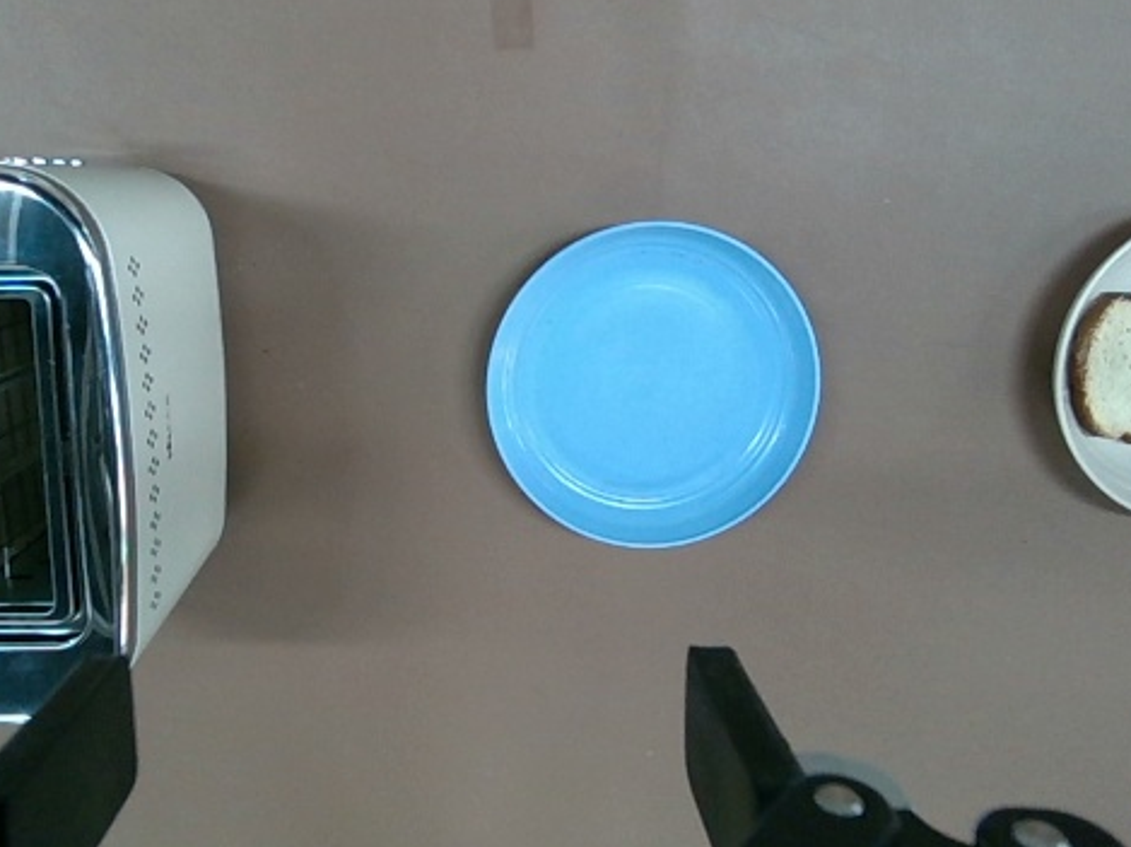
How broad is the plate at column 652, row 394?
About 20 centimetres.
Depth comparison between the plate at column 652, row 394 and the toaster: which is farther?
The plate.
